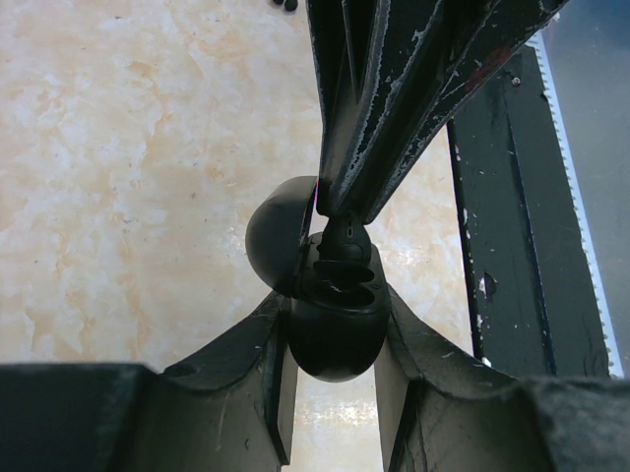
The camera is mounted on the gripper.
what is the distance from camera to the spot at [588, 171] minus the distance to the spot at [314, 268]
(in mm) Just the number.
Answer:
303
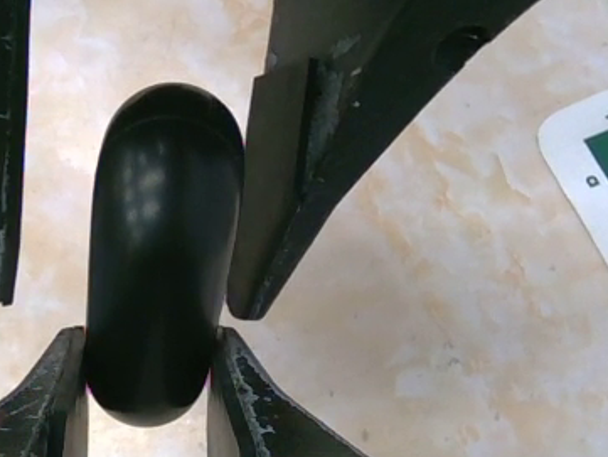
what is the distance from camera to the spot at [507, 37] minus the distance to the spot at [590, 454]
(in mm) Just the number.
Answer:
59
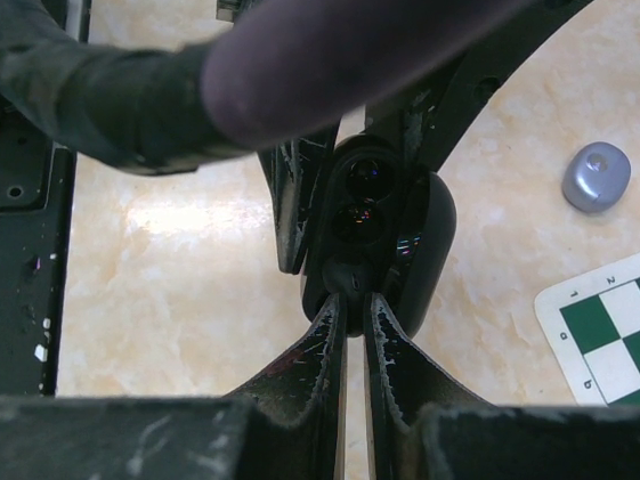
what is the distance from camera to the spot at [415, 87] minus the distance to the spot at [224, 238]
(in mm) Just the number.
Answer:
-208
